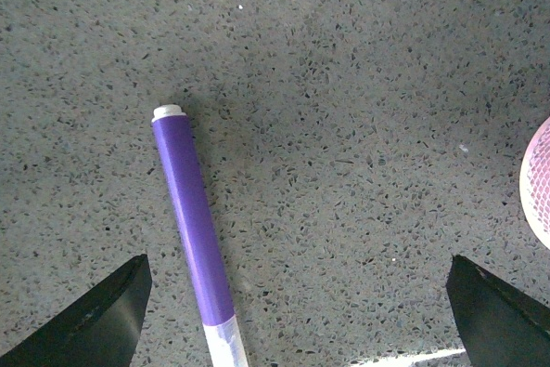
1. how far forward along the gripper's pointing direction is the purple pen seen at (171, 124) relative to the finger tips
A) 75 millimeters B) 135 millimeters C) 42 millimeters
A
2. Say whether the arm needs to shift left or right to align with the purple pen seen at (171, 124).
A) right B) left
B
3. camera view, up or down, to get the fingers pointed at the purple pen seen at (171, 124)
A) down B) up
B
